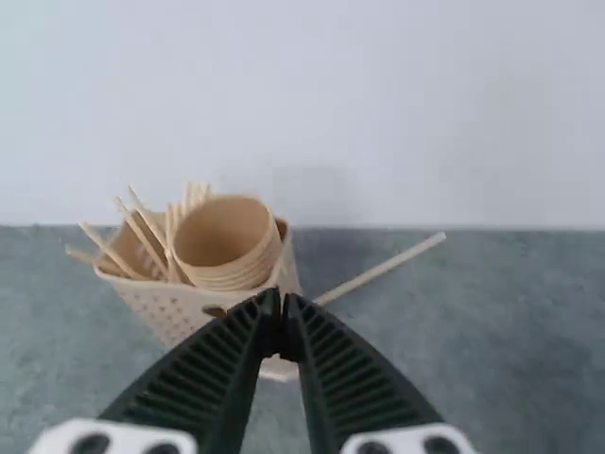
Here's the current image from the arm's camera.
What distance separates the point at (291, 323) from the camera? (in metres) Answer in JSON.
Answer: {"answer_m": 0.116}
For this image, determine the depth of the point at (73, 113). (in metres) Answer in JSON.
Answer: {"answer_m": 0.474}
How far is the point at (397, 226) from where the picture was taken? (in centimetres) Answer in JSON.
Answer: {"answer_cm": 53.8}
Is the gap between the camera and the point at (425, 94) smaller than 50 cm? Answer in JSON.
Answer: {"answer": true}
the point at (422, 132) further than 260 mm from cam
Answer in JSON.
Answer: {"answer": true}
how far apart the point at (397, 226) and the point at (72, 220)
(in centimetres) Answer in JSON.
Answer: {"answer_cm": 45.1}
